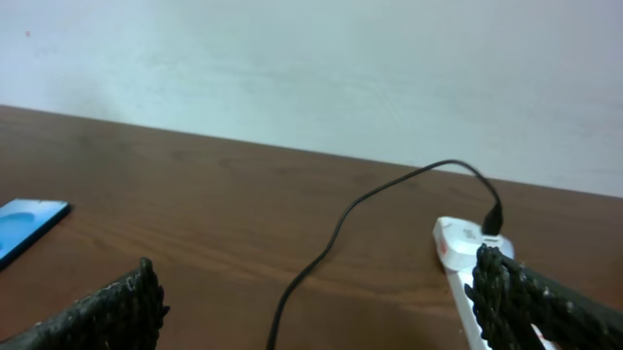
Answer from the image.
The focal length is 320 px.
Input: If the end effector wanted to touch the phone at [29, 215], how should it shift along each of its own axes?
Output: 33.9cm to the left / 13.2cm down / 24.8cm forward
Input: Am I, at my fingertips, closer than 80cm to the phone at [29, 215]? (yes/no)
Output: Yes
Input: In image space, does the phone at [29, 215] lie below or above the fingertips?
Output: Above
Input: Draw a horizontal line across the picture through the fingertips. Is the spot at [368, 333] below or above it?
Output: Below
